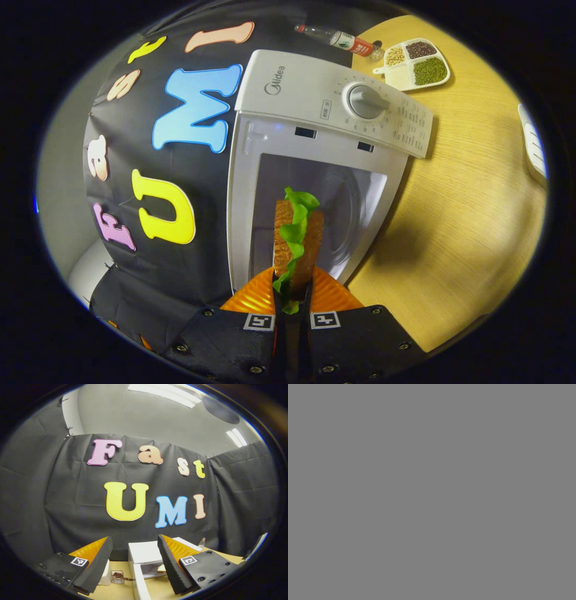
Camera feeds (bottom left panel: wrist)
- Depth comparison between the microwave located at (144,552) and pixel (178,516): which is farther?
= pixel (178,516)
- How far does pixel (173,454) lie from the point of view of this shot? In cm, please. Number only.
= 100.0
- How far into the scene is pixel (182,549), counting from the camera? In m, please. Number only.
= 0.096
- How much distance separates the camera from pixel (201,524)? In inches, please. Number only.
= 35.6
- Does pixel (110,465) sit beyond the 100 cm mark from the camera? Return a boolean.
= false
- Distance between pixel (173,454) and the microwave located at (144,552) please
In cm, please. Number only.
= 109.0
